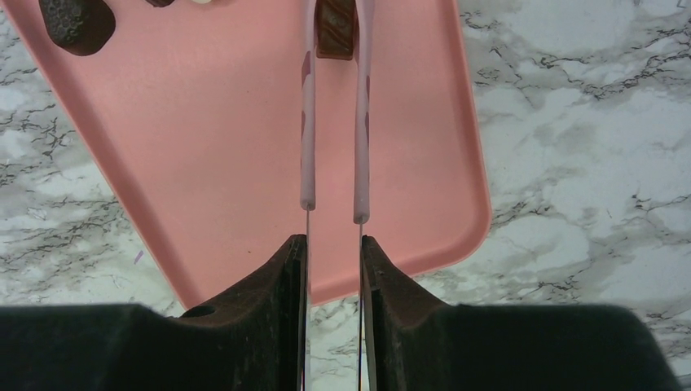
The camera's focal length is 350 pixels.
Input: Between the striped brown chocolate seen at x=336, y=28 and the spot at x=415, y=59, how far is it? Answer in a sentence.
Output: The striped brown chocolate seen at x=336, y=28 lies at a distance from the spot at x=415, y=59 of about 5.8 cm.
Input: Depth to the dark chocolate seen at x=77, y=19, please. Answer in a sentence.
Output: Relative to the camera, the dark chocolate seen at x=77, y=19 sits at a depth of 17.6 cm.
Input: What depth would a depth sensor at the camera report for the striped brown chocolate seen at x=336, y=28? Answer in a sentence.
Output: The distance between the lens and the striped brown chocolate seen at x=336, y=28 is 16.9 cm.
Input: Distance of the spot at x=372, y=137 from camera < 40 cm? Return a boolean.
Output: True
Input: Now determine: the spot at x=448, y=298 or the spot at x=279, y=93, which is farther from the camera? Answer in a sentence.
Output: Checking the spot at x=448, y=298 against the spot at x=279, y=93, the farther from the camera turns out to be the spot at x=448, y=298.
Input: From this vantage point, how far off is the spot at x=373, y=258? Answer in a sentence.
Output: The z-distance from the camera to the spot at x=373, y=258 is 11.1 cm.
